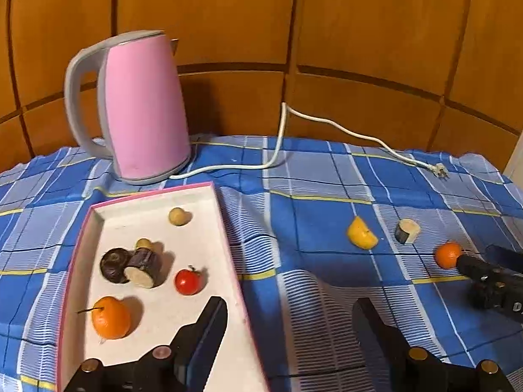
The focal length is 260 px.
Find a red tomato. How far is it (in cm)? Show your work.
Position in the image: (188, 282)
Edges: (186, 268), (192, 295)
Span in the image = √((192 − 186)² + (295 − 268)²) = 28 px
Real span ≈ 2.6 cm
Distance = focal length × real span / span in the image = 260 × 2.6 / 28 = 24.1 cm
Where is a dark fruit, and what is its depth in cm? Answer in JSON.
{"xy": [115, 265], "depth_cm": 22.7}
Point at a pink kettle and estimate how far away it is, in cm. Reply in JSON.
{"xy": [139, 108], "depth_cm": 29.0}
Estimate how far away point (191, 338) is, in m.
0.08
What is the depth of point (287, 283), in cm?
25.2
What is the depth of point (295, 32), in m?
0.39
